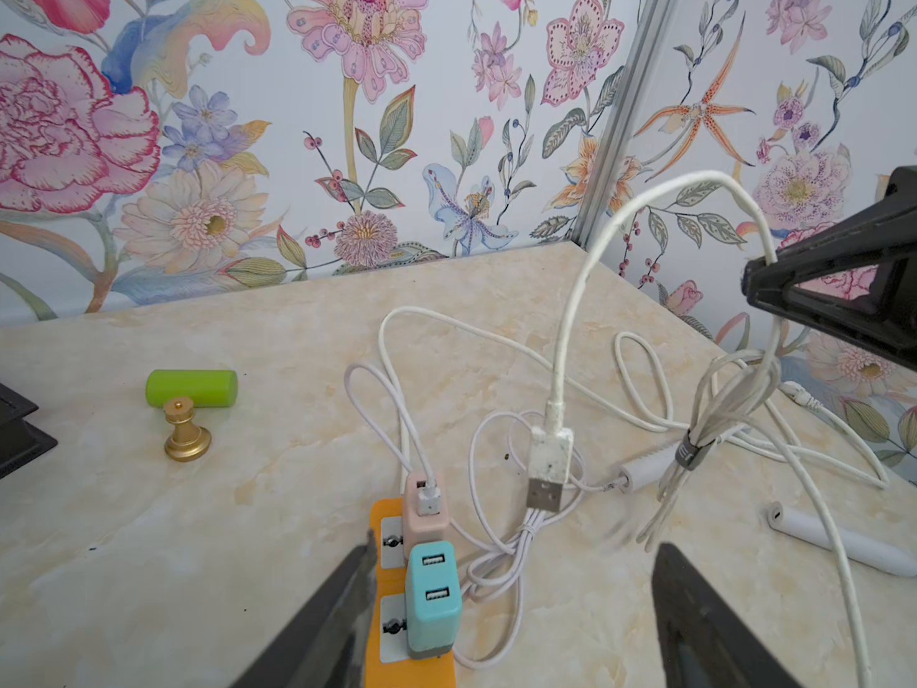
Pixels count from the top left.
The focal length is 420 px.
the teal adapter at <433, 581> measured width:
29mm
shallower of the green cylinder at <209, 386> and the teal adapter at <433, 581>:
the teal adapter
